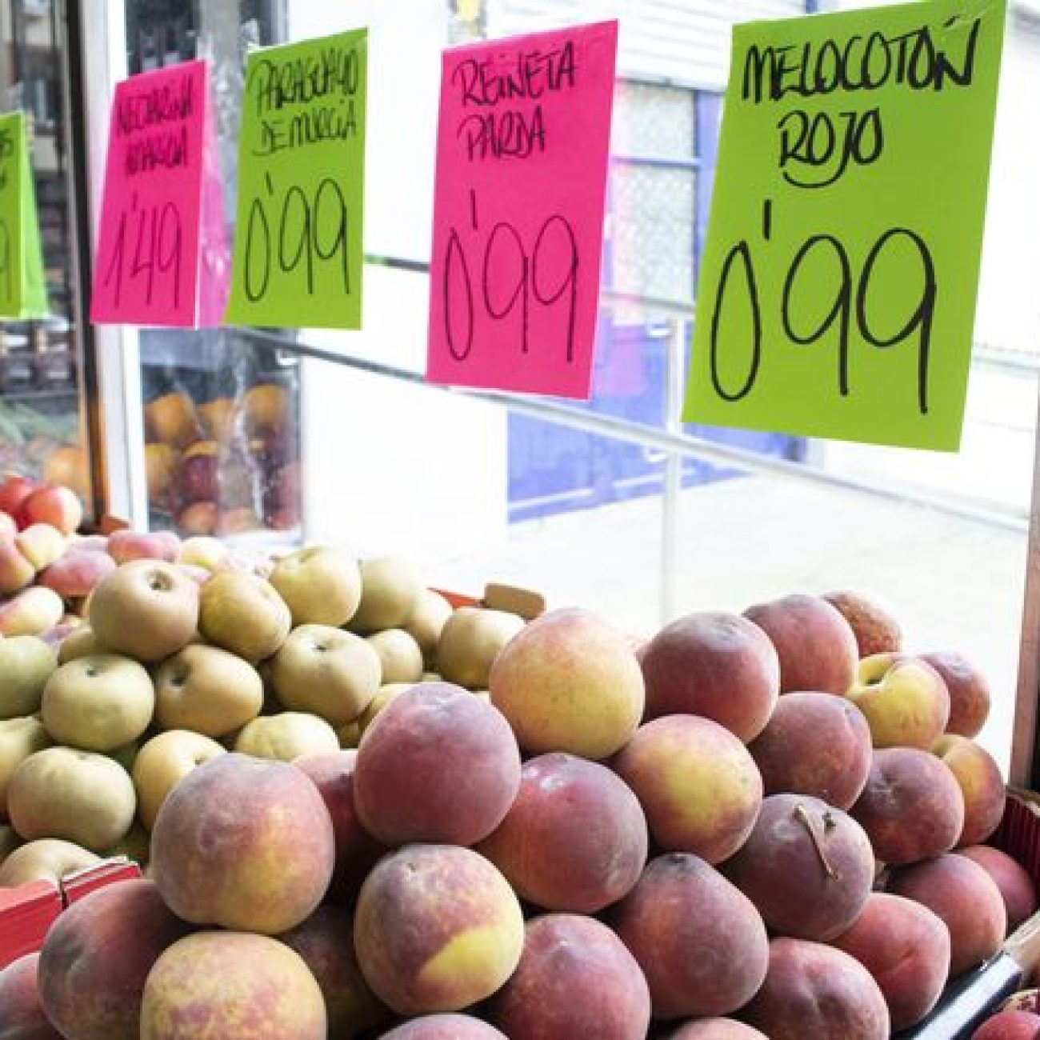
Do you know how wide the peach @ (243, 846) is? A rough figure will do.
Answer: 8 cm
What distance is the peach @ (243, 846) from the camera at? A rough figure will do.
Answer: 79 cm
